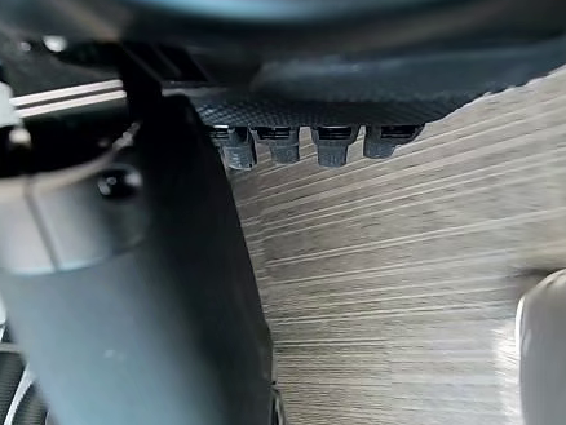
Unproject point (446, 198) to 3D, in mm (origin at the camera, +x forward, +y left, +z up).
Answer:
(590, -252, 22)

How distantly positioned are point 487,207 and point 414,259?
134 millimetres

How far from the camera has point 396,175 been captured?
2.126ft

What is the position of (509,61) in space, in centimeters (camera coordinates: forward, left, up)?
(5.4, -3.2, 2.1)

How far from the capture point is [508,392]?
1.654 feet

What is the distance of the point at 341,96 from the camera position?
0.067 meters

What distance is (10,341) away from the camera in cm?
53.8

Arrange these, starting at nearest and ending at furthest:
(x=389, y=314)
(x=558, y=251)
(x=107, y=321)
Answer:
(x=107, y=321), (x=558, y=251), (x=389, y=314)

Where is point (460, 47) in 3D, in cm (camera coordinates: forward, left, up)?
(5.1, -2.3, 2.2)

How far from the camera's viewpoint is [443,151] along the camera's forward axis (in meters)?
0.603

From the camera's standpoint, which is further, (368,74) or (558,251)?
(558,251)

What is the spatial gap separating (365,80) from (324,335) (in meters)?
0.678

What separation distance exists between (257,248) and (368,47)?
0.773m

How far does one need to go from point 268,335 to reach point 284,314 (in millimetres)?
692

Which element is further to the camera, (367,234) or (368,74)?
(367,234)

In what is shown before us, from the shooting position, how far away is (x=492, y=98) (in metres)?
0.568

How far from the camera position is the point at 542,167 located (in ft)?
1.691

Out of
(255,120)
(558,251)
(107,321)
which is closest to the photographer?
(107,321)

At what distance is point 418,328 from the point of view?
1.937 feet

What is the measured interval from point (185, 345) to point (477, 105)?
0.636 m

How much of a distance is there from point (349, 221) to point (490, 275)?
0.811ft

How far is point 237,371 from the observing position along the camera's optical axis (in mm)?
61

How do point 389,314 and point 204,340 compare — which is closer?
point 204,340
